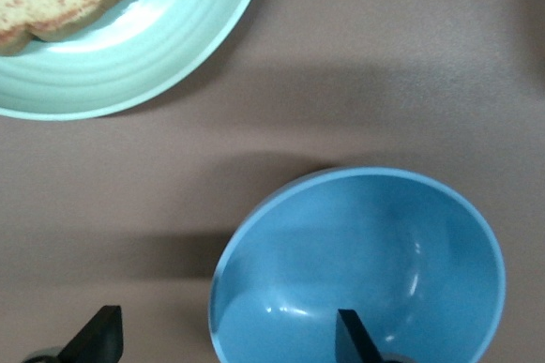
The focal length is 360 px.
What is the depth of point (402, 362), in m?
0.118
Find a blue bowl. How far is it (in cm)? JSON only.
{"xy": [384, 243], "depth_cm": 20.6}
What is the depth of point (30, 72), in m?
0.168
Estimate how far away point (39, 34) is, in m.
0.156
